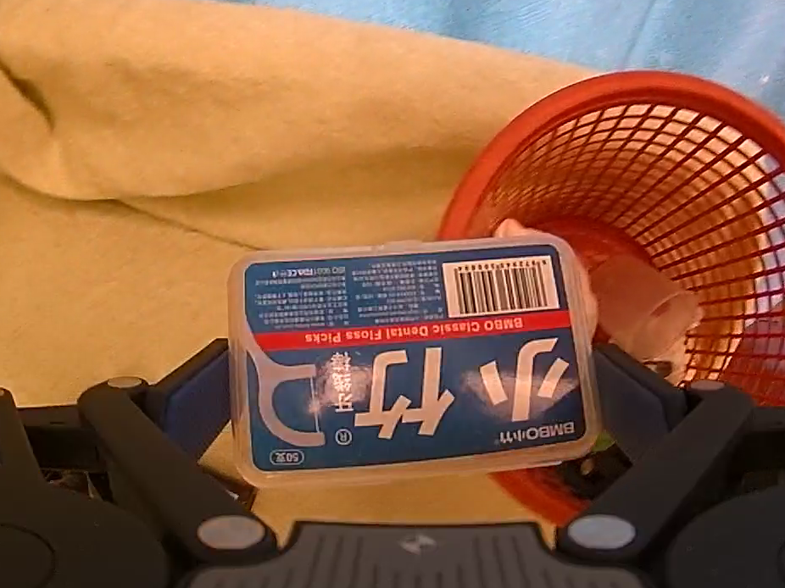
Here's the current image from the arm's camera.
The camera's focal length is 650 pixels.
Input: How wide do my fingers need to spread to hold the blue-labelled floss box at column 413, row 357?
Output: ~1.8 in
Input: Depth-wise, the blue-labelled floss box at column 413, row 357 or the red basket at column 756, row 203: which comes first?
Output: The blue-labelled floss box
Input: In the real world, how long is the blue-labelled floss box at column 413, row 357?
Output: ~2.9 in
